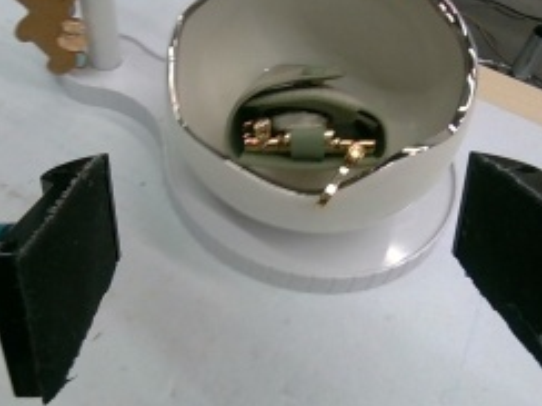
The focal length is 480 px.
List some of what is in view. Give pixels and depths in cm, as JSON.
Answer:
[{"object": "white bowl", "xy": [278, 198], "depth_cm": 18.8}]

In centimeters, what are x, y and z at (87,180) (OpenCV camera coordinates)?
(-3.6, -0.4, 9.4)

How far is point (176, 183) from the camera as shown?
24.6cm

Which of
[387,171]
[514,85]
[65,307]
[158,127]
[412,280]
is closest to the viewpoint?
[65,307]

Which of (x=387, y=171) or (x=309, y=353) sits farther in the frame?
(x=309, y=353)

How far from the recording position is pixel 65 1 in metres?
0.254

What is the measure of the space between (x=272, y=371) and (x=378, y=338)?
54 millimetres

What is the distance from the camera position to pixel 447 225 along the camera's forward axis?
275 millimetres

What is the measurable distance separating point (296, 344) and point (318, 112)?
0.340 ft

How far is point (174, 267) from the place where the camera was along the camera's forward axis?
0.231 m

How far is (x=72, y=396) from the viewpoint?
188 millimetres

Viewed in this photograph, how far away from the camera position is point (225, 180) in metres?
0.197

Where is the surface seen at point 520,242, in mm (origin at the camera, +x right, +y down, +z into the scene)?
(47, 8, 93)

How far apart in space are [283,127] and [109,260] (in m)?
0.104

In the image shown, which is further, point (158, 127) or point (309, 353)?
point (158, 127)

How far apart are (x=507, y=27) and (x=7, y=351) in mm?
1879

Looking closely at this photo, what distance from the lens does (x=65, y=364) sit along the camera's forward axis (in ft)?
0.266

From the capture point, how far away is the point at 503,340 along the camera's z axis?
0.773ft
